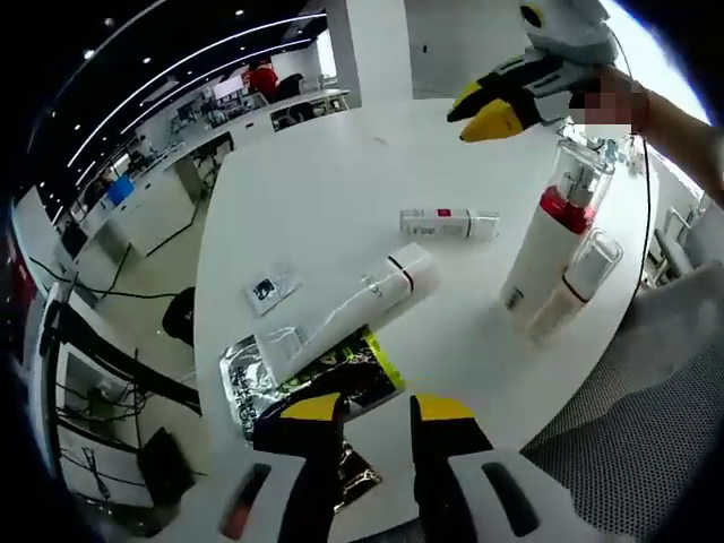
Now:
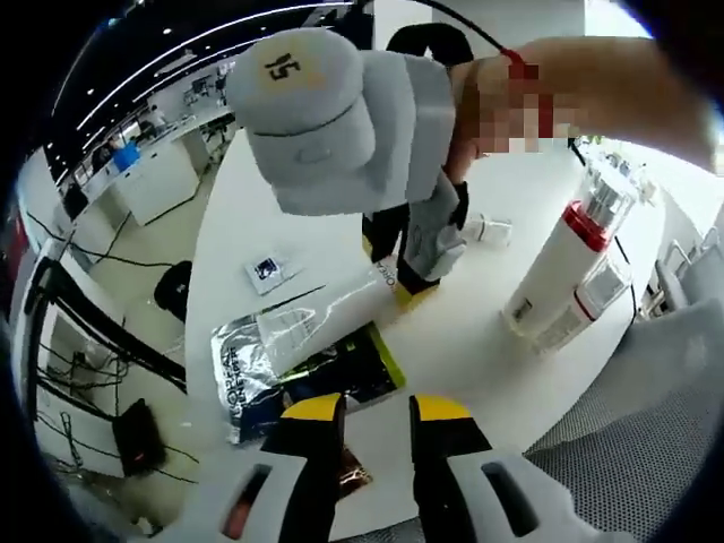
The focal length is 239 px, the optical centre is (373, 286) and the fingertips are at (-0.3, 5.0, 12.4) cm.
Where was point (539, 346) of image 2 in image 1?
[535, 335]
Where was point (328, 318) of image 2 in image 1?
[325, 329]
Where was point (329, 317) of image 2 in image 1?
[326, 328]
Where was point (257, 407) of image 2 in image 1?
[266, 420]
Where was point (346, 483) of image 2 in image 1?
[358, 484]
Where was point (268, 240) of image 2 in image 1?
[266, 258]
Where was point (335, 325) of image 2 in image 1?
[332, 334]
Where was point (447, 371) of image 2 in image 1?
[445, 369]
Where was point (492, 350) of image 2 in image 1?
[490, 343]
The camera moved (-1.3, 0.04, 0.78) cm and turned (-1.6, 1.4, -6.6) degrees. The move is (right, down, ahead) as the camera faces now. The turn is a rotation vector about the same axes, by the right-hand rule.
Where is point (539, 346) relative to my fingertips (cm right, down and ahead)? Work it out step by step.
Match in image 1: (535, 335)
Lens distortion: too large to triangulate
Depth ~ 17.9 cm
Right of the camera ~ 15.5 cm
Down from the camera ~ 5.7 cm
From the fingertips = (right, down, depth) - fingertips = (15.5, 5.7, 17.9) - (-0.3, 5.0, 12.4) = (15.8, 0.7, 5.5) cm
Between the fingers? no
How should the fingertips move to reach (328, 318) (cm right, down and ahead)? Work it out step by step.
Match in image 1: (325, 329)
Lens distortion: small
Corrected for the turn = (325, 329) rotated by (1.6, -1.4, 6.6) degrees = (315, 316)
Disparity in x = 315 - 328 = -13 px
Pixels from centre = 315 - 373 = -58 px
Depth = (focal length * move right - pixels from centre * move ahead) / disparity = (239 * (-1.3) - (-58) * 0.78) / (-13) = (-310.7 - (-45.24)) / (-13) = -265.46 / (-13) = 20.4 cm
Right of the camera = (x - centre x) * depth / focal length = (328 - 373) * 20.4 / 239 = -3.8 cm
Down from the camera = (y - centre y) * depth / focal length = (318 - 286) * 20.4 / 239 = 2.7 cm
From the fingertips = (right, down, depth) - fingertips = (-3.8, 2.7, 20.4) - (-0.3, 5.0, 12.4) = (-3.5, -2.3, 8.0) cm
Between the fingers? no
